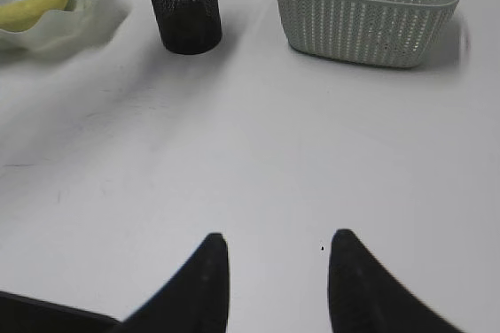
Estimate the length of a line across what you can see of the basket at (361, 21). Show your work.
Physical size ≈ 17.6 cm
Edges: (282, 23), (444, 23)
Apparent size = 444 − 282 = 162 px
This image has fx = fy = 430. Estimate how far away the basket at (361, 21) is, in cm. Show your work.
Distance = focal length × physical size ÷ apparent size = 430 × 17.6 ÷ 162 = 46.7 cm
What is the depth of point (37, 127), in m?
0.452
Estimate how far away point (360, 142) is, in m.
0.439
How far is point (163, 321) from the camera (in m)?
0.076
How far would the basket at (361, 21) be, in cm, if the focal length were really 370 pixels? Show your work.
Distance = focal length × physical size ÷ apparent size = 370 × 17.6 ÷ 162 = 40.2 cm
